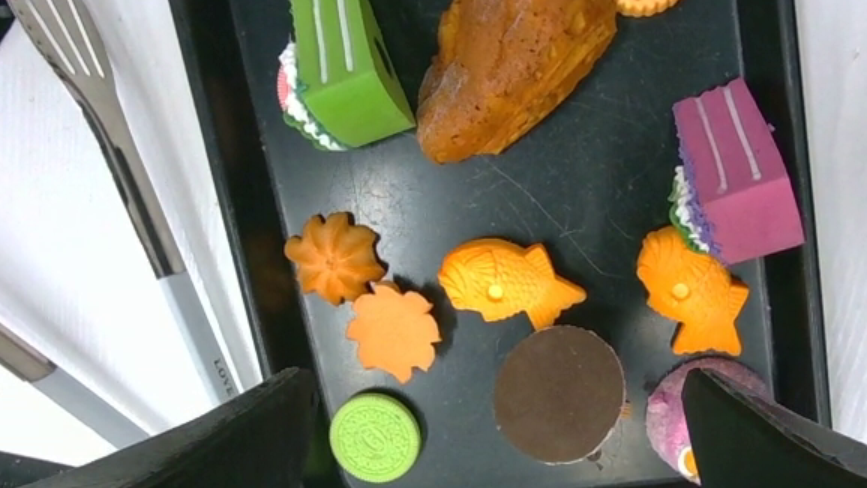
To approach the green disc from its side facing away from the gripper, should you come in from the right or left, in the camera's view?
A: left
B: right

A

Suppose a hand presses on the camera-view right side of the green disc and shoves it sideways; will the green disc go away from the gripper or toward the gripper?
A: away from the gripper
B: toward the gripper

A

Suppose the image is rotated 180 degrees. Which of the orange fish cookie or the green disc would end up nearer the top edge?
A: the orange fish cookie
B: the green disc

B

For a narrow frame that holds only half the photo, left or right, which half should go in so the part of the tray at (593, 185) is included?
A: right
B: left

A

